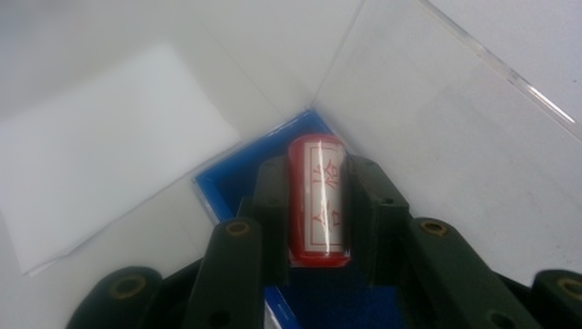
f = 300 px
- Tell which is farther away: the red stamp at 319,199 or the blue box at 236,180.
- The blue box is further.
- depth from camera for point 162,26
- About 23.9 centimeters.
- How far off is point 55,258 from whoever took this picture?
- Close to 16.9 centimeters.
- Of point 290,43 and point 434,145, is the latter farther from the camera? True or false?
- False
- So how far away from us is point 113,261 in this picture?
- 16.9 centimeters or so.
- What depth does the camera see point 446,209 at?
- Close to 17.6 centimeters.
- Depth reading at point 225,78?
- Maybe 21.6 centimeters.
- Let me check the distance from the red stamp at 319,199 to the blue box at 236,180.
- Around 8.8 centimeters, point to point.
